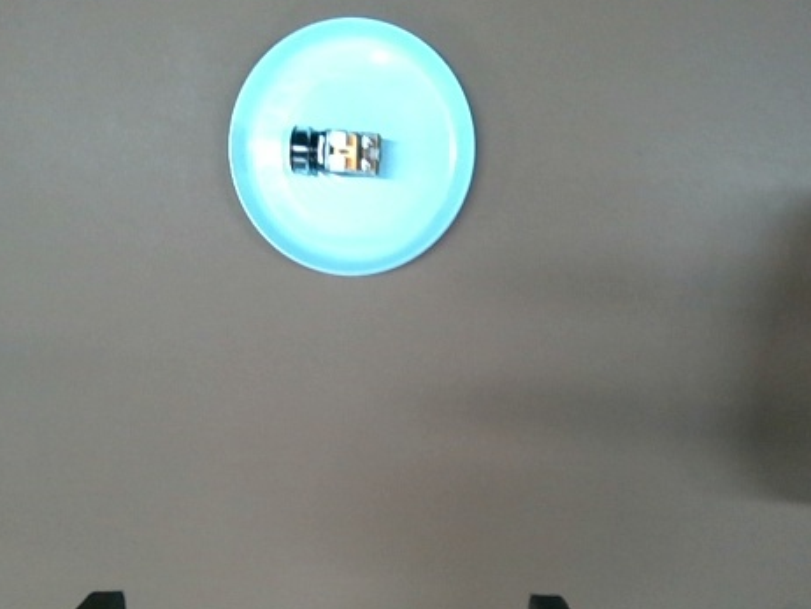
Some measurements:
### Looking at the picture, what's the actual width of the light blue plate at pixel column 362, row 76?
That'd be about 0.186m.

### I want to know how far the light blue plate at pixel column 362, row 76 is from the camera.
About 0.507m from the camera.

